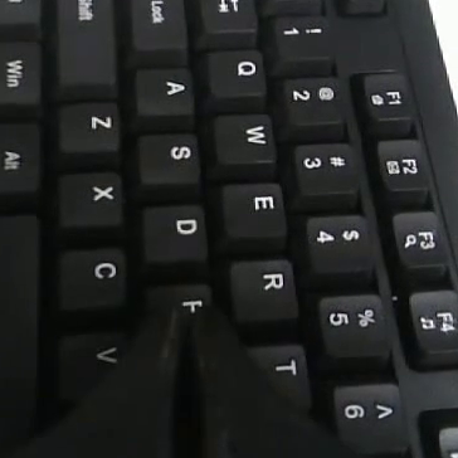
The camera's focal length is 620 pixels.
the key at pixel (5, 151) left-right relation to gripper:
left
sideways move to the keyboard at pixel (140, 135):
left 10 mm
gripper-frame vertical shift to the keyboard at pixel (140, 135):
up 38 mm
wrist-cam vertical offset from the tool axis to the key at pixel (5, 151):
up 35 mm
